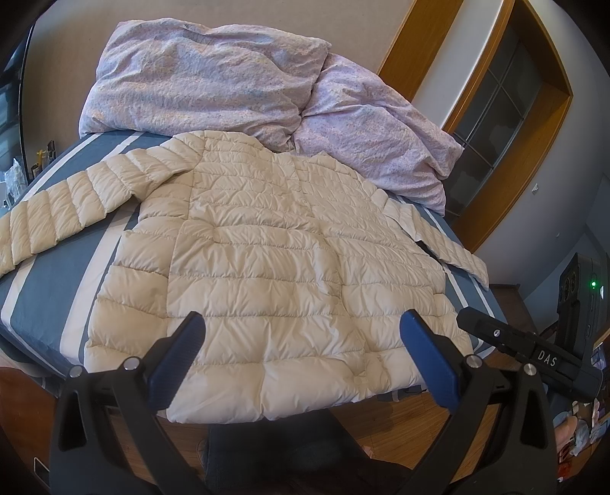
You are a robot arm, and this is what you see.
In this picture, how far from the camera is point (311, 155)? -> It's about 60.7 cm away.
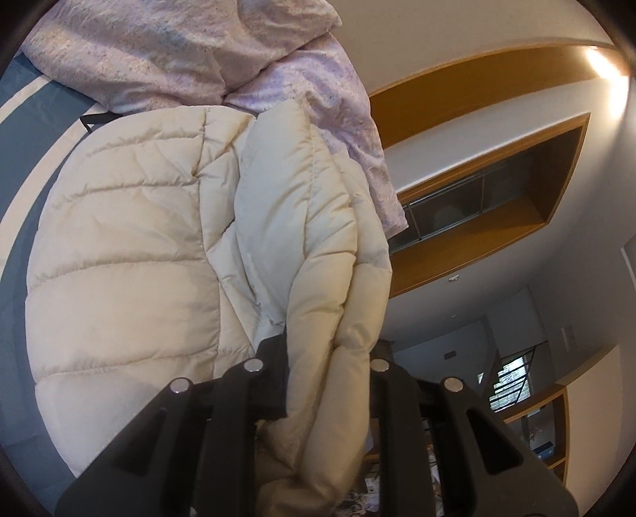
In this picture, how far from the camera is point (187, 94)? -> It's about 25.9 cm away.
